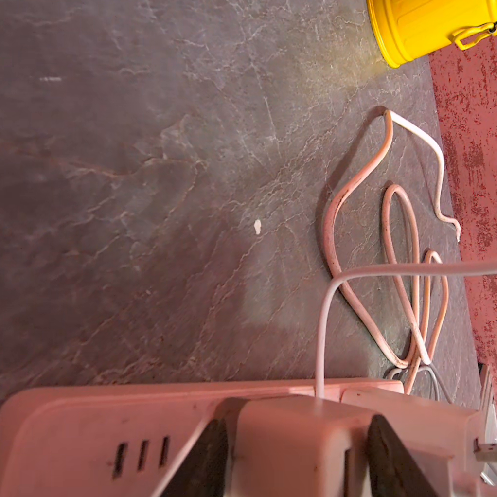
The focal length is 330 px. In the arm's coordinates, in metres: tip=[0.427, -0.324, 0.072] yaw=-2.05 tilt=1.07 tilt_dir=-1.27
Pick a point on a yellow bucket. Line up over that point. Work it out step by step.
Yellow bucket: pixel (437, 1)
Going straight down, the gripper lands at: (296, 432)
Offset right in the picture ≈ 0.191 m
Offset up in the picture ≈ 0.286 m
Picture right, in the arm's axes = (cos(yaw), sin(yaw)) = (cos(-2.05), sin(-2.05)) = (-0.461, -0.887)
Picture up, in the arm's axes = (-sin(yaw), cos(yaw)) = (0.887, -0.461)
Move = offset right × picture right + offset up × picture up = 0.191 × (-0.461, -0.887) + 0.286 × (0.887, -0.461) = (0.166, -0.301) m
Target = tip + move = (0.427, -0.324) + (0.166, -0.301) = (0.593, -0.625) m
Length of the move = √(0.166² + (-0.301)²) = 0.344 m
Lined up to begin with (within 0.02 m)? 0.344 ≥ 0.02, so no
